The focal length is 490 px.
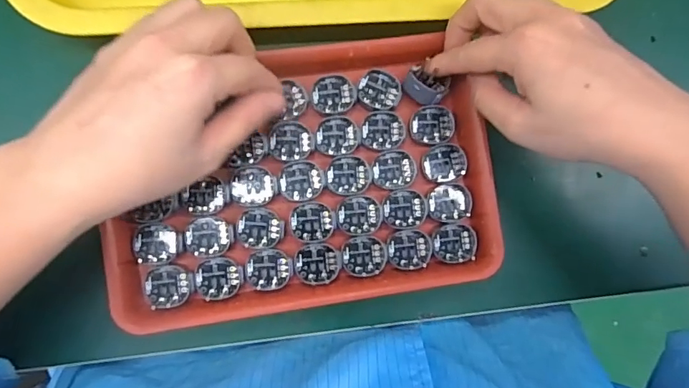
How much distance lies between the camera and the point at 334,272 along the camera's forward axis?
303 mm

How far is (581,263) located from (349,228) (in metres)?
0.172

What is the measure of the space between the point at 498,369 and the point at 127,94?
0.241 m

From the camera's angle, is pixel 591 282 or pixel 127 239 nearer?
pixel 127 239

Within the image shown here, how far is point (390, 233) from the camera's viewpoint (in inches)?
12.14

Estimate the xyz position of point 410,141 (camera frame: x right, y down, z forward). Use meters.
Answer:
(0.043, -0.034, 0.317)

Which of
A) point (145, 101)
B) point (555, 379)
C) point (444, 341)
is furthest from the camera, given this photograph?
point (444, 341)

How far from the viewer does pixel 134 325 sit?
27.8 centimetres

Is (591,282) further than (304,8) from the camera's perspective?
Yes

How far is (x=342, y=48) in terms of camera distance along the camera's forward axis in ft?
0.989

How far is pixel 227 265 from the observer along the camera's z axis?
11.66 inches

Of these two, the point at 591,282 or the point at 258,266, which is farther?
the point at 591,282

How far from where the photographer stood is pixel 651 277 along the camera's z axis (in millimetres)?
324

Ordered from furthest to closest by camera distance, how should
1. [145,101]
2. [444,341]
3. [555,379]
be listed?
[444,341] > [555,379] > [145,101]

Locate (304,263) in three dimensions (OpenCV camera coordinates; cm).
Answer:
(-2.5, 4.3, 30.1)

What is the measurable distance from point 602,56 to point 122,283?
11.16 inches

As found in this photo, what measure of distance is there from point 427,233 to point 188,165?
15.5 centimetres

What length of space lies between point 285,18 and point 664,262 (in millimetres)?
296

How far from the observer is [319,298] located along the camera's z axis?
0.965 ft

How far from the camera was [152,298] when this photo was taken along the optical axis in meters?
0.289

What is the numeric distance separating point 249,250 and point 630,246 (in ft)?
0.881

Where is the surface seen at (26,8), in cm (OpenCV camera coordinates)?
(-17.5, -10.2, 26.7)

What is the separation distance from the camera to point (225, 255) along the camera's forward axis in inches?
11.66
